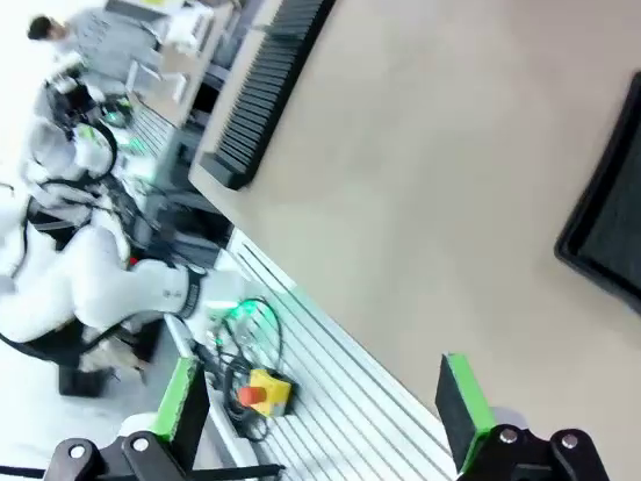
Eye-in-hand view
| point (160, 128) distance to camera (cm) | 195 |
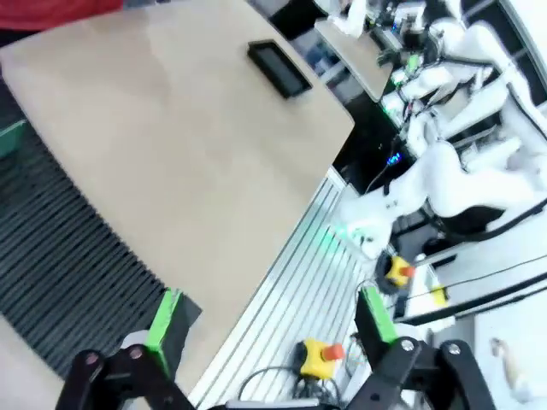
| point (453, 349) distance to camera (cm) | 9 |
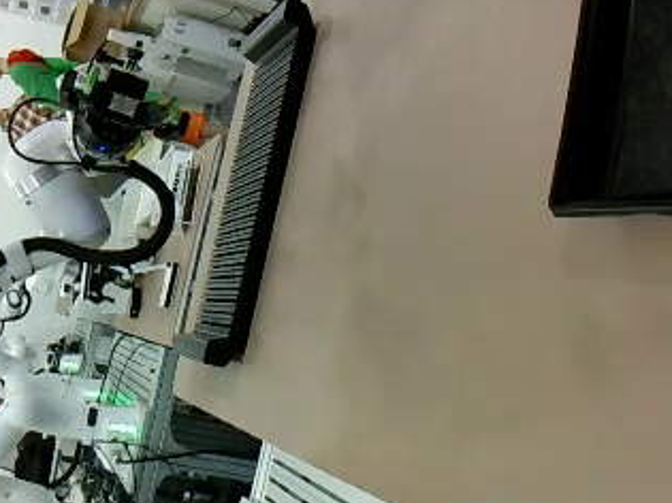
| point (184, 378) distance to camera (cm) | 116 |
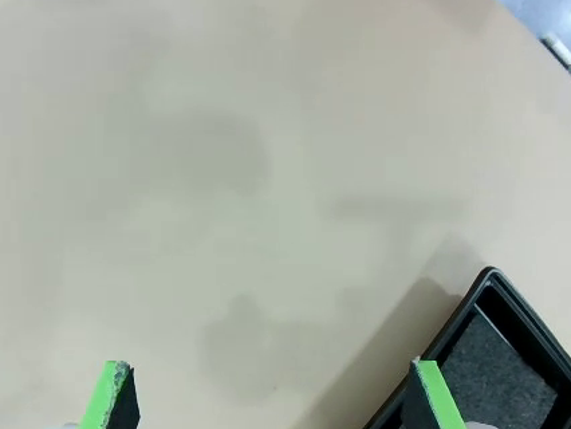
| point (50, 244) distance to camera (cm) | 25 |
